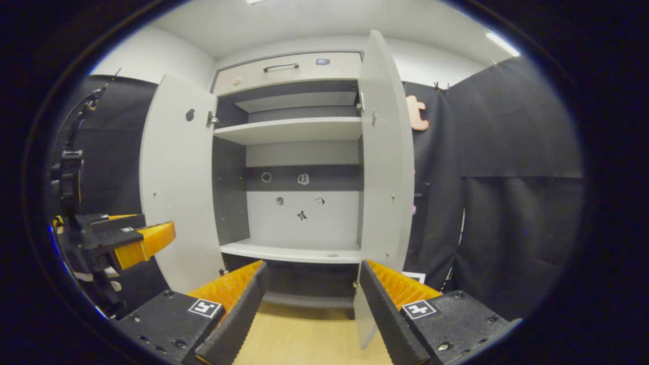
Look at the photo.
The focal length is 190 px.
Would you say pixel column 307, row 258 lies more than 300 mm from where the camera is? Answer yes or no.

yes

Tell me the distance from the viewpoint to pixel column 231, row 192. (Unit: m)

0.669 m

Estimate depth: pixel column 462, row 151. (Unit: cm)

91.4 cm

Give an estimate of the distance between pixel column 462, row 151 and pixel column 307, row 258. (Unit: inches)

45.7 in

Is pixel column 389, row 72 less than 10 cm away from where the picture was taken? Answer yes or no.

no

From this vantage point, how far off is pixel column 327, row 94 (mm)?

603 mm

